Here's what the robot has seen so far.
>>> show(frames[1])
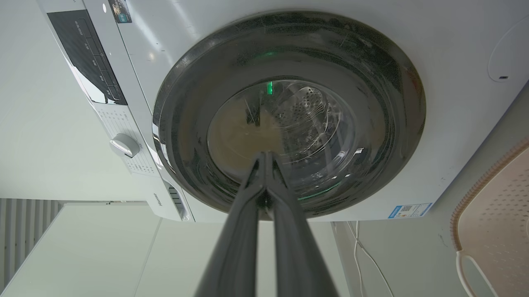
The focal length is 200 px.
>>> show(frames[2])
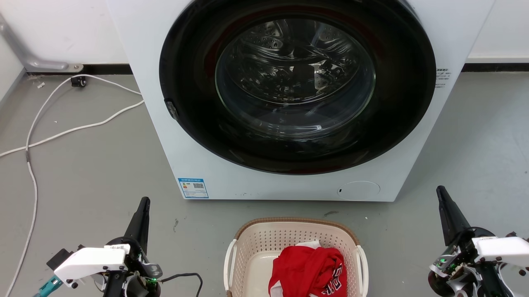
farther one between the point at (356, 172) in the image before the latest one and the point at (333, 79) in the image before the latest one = point at (356, 172) in the image before the latest one
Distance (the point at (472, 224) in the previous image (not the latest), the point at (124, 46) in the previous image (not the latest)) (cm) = 71.0
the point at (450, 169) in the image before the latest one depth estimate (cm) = 49.2
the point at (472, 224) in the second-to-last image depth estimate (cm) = 38.5
